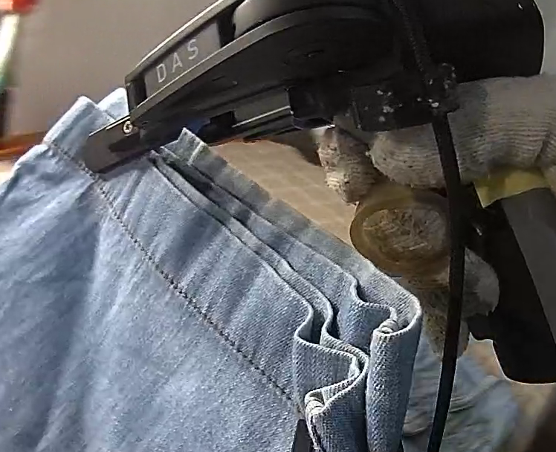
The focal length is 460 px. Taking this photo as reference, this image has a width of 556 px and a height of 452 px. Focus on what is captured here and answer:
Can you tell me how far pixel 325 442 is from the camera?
9.5cm

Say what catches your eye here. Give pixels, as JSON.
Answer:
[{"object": "pants", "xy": [59, 385]}]

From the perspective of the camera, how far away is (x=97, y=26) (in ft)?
1.71

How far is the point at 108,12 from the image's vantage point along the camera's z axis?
521 millimetres

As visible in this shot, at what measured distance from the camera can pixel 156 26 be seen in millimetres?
579

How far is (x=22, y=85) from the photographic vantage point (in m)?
0.49
